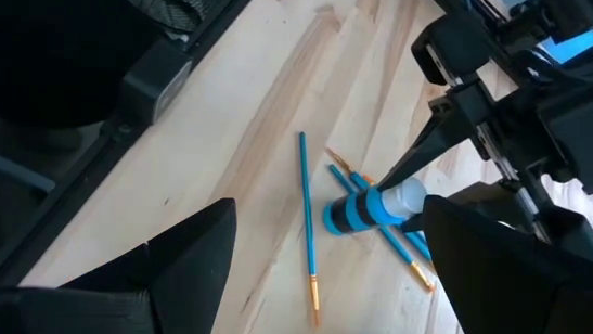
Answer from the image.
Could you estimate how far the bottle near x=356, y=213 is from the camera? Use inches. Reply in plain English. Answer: From where the picture was taken, the bottle near x=356, y=213 is about 11.1in away.
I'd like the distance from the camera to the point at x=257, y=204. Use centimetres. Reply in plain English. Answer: From the lens, the point at x=257, y=204 is about 29.7cm away.
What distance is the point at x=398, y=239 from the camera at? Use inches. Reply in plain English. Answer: The distance between the lens and the point at x=398, y=239 is 14.3in.
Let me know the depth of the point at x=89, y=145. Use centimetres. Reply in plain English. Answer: The distance between the lens and the point at x=89, y=145 is 24.9cm.
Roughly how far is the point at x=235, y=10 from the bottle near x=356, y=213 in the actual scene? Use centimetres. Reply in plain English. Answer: A straight line from the point at x=235, y=10 to the bottle near x=356, y=213 would be 22.4cm long.
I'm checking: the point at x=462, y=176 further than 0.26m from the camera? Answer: Yes
